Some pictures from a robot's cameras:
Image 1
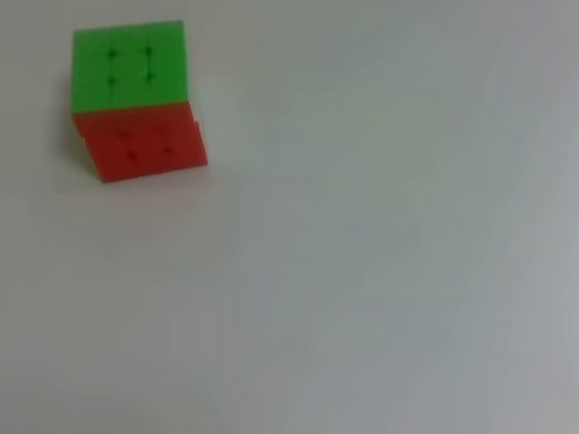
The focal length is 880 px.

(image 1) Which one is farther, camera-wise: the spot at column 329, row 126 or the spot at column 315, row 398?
The spot at column 329, row 126 is the farther one.
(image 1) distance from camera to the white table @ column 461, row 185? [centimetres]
Roughly 44.4 cm from the viewpoint.
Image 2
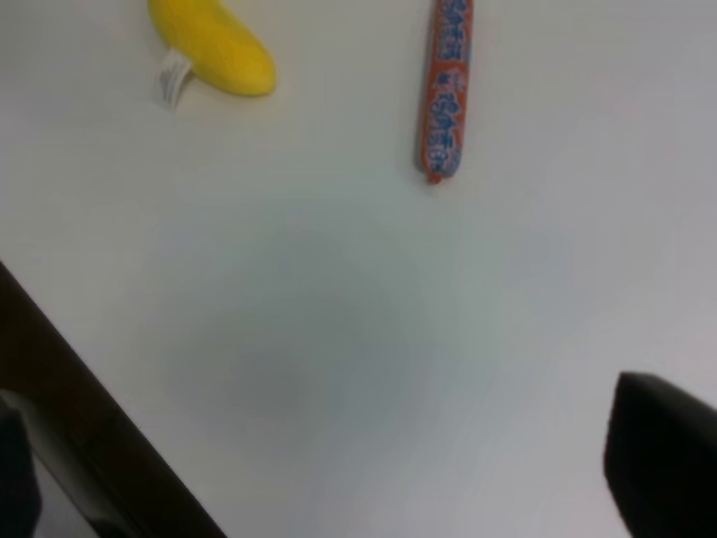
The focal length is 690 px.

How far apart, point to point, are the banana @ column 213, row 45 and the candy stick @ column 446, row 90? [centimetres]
Roughly 15.4 cm.
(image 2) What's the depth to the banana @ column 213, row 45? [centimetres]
The camera is 44.9 cm from the banana @ column 213, row 45.
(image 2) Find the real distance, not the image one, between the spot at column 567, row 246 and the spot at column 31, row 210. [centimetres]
32.6 cm or so.
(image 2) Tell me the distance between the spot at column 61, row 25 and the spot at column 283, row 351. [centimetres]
It comes to 30.1 cm.
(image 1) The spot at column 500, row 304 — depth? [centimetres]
40.6 cm, roughly.
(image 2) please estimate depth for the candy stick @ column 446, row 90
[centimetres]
43.3 cm.
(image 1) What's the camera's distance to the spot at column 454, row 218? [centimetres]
The spot at column 454, row 218 sits about 43.3 cm away.
